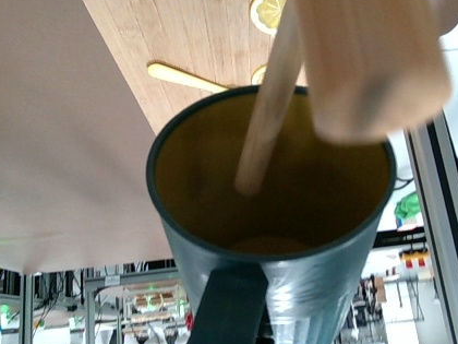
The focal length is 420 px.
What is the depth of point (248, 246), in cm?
21.1
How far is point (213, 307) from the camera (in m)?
0.12
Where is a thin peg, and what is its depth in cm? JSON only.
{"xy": [268, 102], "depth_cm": 13.1}
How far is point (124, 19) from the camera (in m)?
0.41
